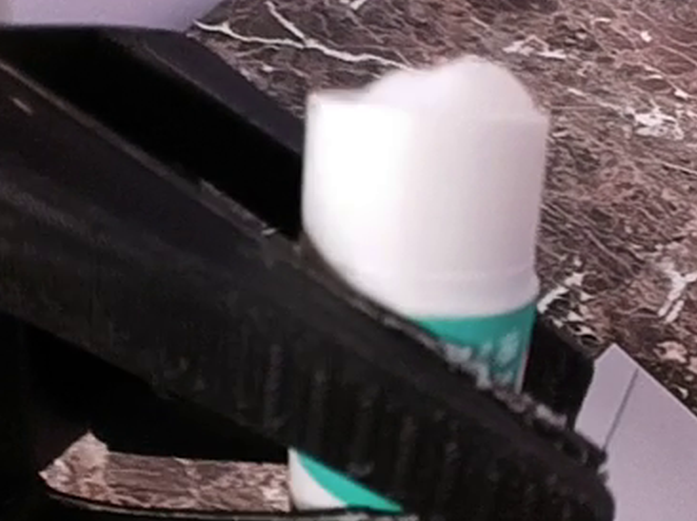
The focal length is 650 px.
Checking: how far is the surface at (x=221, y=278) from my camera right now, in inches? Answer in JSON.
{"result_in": 1.8}
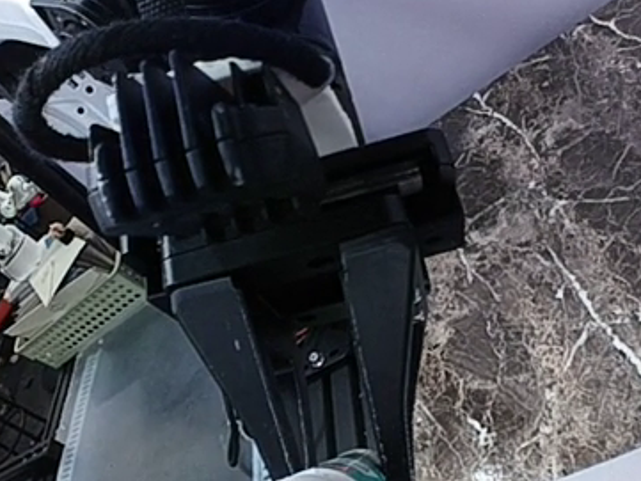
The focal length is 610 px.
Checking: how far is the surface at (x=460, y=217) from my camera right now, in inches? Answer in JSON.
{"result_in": 7.1}
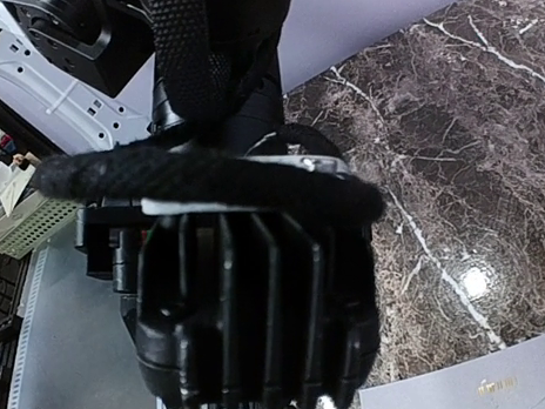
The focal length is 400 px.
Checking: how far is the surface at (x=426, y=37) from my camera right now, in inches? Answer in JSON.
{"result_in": 19.5}
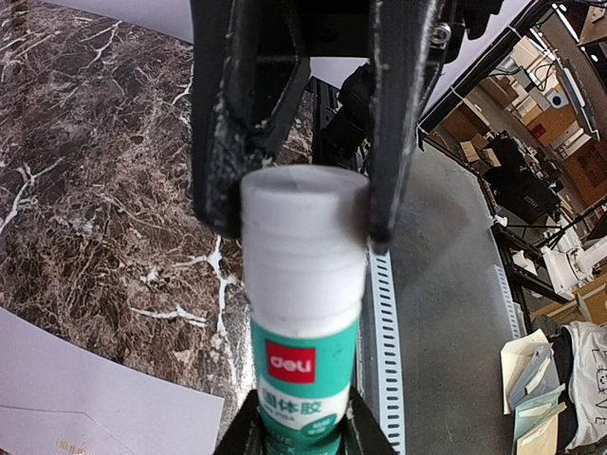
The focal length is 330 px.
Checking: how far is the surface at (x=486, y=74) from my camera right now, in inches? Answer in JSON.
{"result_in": 22.8}
